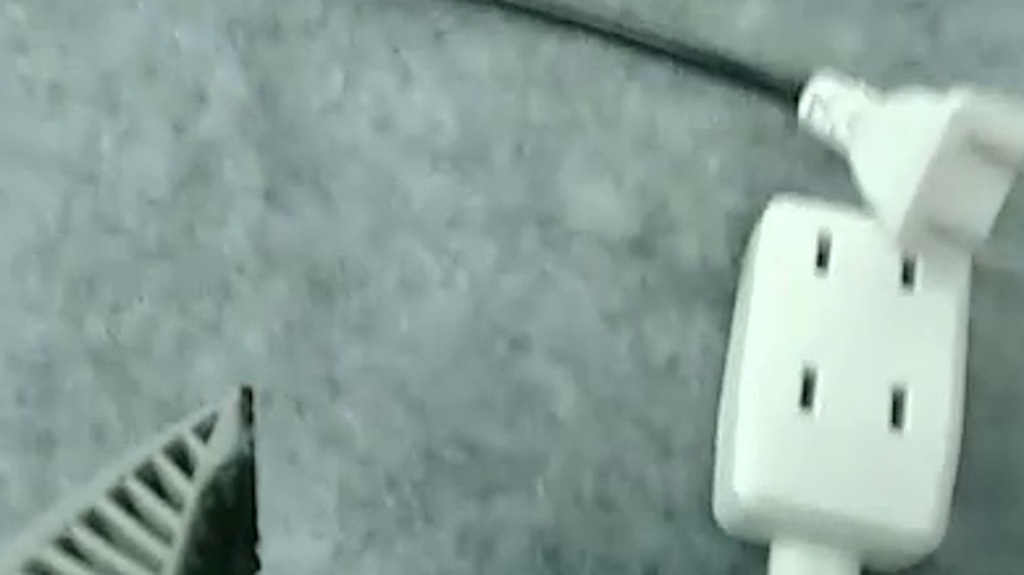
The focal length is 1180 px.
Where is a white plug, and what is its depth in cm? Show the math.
Location: (933, 158)
Edge pixels: (903, 244), (920, 87)
Span in pixels = sqrt((920 - 903)^2 + (244 - 87)^2) = 158 px
Actual span ≈ 2.2 cm
Distance from the camera = focal length * actual span / span in pixels = 1180 * 2.2 / 158 = 16.4 cm
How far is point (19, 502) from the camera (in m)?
0.189
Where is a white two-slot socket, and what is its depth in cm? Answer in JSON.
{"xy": [846, 355], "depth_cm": 16.7}
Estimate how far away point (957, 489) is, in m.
0.176
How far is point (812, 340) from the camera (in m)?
0.169
